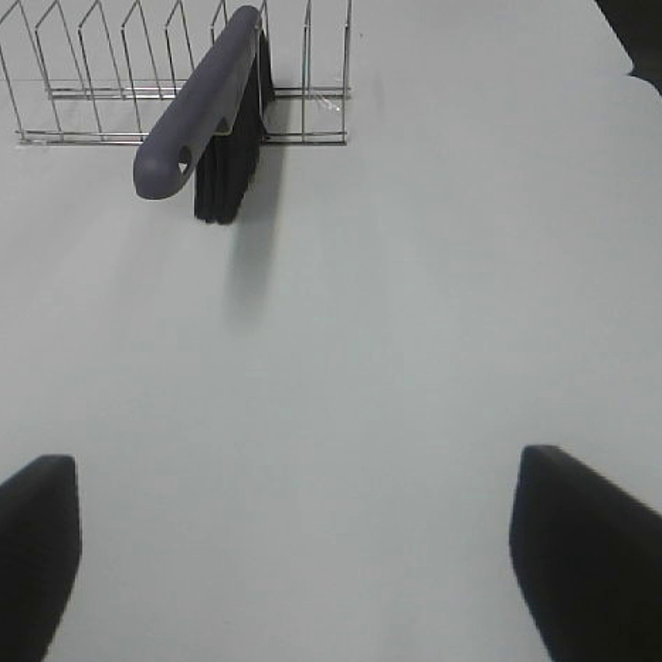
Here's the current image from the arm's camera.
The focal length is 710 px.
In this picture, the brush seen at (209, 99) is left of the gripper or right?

Left.

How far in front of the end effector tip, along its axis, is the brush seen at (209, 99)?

38 centimeters.

